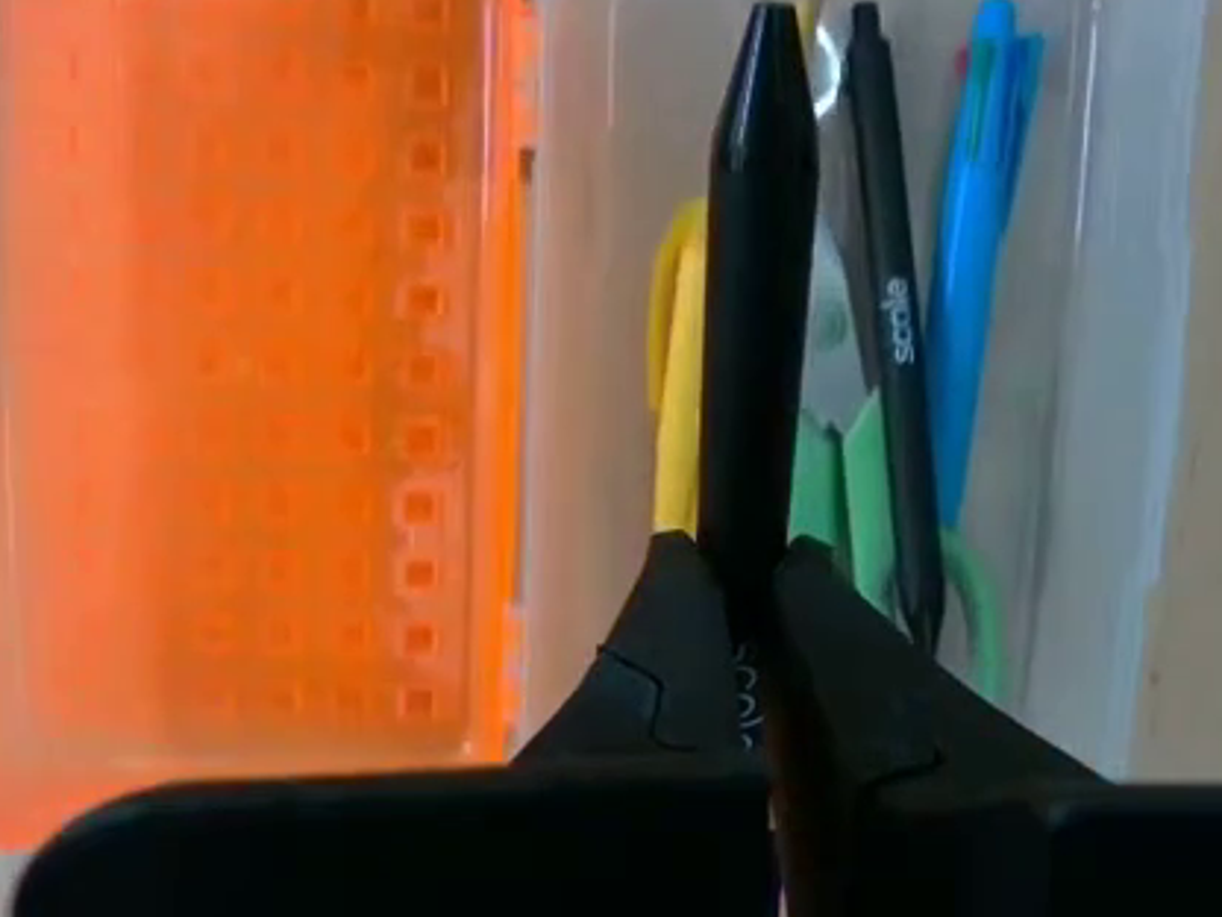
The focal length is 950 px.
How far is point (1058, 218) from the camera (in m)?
0.221
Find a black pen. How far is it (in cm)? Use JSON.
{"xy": [897, 351], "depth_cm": 21.1}
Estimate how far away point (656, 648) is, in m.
0.078
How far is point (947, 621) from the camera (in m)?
0.217
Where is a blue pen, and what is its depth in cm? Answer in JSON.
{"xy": [1003, 51], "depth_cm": 20.8}
